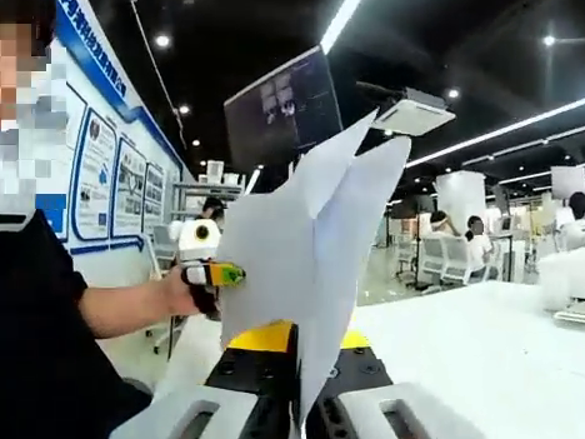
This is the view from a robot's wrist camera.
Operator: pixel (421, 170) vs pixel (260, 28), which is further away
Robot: Pixel (421, 170).
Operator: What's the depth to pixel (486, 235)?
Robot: About 263 cm.
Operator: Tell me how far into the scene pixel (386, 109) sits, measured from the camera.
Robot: About 309 cm.
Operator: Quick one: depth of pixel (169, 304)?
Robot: About 39 cm.
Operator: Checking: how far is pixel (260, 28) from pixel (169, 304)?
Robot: About 266 cm.
